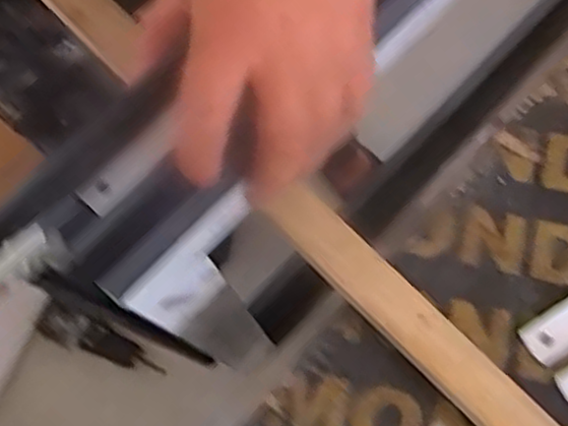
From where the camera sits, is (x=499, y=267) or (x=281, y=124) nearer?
(x=281, y=124)

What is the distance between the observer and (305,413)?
0.363 m

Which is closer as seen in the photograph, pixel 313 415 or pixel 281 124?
pixel 281 124

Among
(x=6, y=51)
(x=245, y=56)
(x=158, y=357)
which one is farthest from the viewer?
(x=158, y=357)

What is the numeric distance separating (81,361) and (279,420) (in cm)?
90.4

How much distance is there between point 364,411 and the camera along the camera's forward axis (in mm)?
362

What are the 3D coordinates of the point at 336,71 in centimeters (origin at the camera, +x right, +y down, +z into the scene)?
(2.3, -6.1, 30.9)

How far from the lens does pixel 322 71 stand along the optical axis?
0.306m

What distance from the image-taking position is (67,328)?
116.6 centimetres

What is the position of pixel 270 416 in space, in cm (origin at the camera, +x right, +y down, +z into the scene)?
(-0.6, 10.2, 36.2)

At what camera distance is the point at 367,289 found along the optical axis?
361mm

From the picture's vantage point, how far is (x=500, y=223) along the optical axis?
386 millimetres

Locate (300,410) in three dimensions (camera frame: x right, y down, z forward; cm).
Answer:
(0.9, 10.0, 36.4)

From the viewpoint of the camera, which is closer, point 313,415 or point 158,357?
point 313,415

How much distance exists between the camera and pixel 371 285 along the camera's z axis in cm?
36.1

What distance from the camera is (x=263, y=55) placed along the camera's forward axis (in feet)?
0.982

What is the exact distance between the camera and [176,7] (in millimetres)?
322

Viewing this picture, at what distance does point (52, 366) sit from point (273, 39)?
1.032 metres

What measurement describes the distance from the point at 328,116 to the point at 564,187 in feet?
0.519

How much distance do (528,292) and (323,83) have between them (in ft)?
0.541

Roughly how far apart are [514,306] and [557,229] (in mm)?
50

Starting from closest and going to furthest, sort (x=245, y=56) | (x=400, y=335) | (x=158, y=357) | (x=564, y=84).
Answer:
(x=245, y=56) < (x=400, y=335) < (x=564, y=84) < (x=158, y=357)

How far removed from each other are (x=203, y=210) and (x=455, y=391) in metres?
0.150
